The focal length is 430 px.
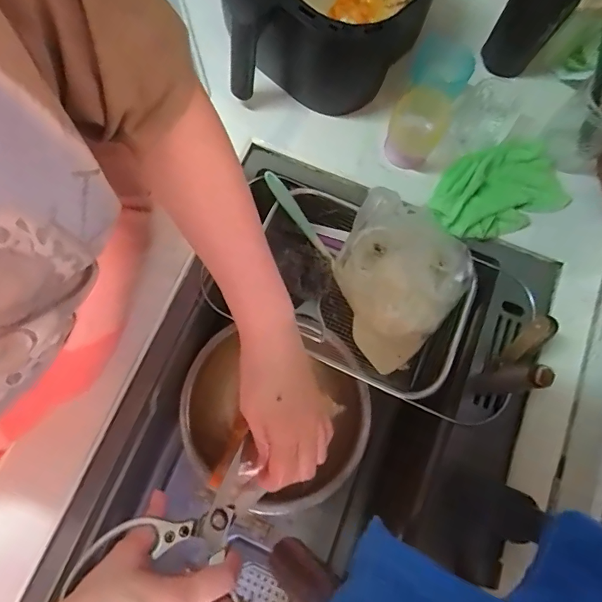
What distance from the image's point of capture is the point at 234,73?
54.8cm

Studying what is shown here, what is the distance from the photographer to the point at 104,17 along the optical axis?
24.2 cm

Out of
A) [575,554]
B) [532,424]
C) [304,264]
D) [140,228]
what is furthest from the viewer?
[532,424]

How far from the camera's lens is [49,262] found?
0.278 meters

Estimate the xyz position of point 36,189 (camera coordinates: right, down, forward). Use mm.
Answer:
(-152, -64, 237)

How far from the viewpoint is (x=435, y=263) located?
0.542m

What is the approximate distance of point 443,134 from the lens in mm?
577

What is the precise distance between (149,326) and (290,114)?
1.151 ft

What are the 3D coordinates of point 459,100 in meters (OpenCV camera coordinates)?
(0.231, -0.294, 0.628)

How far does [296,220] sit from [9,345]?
0.396 meters

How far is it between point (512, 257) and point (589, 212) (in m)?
0.116

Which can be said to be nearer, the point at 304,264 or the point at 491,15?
the point at 304,264

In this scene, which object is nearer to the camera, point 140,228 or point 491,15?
point 140,228

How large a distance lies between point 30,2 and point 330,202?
432 millimetres

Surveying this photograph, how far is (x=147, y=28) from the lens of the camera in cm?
26.7

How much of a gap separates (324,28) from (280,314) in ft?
1.133

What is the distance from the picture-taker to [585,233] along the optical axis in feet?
1.931

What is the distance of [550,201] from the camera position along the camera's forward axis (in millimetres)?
597

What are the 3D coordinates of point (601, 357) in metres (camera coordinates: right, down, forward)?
(0.350, 0.064, 0.531)

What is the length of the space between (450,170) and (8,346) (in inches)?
20.68

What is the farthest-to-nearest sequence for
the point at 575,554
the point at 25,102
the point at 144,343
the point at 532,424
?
the point at 532,424 → the point at 144,343 → the point at 575,554 → the point at 25,102

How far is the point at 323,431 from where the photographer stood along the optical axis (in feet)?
1.289
